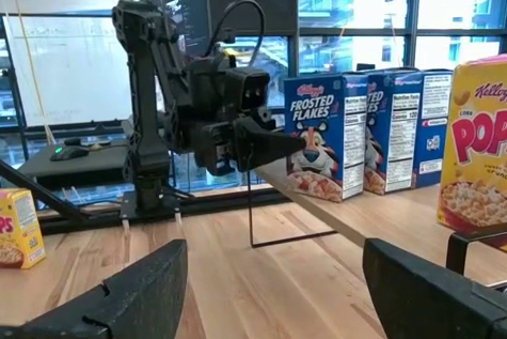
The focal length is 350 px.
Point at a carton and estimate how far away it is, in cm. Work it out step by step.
Pixel: (395, 85)
Edges: (390, 191), (395, 69)
Size in pixels = √((395 - 390)² + (191 - 69)²) = 122 px
Actual size ≈ 12.0 cm
Depth = focal length · actual size / size in pixels = 350 · 12.0 / 122 = 34.4 cm
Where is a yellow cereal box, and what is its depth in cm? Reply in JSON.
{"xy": [3, 209], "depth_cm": 52.2}
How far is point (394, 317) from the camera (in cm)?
8.8
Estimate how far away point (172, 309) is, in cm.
9.1
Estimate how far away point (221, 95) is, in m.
0.45
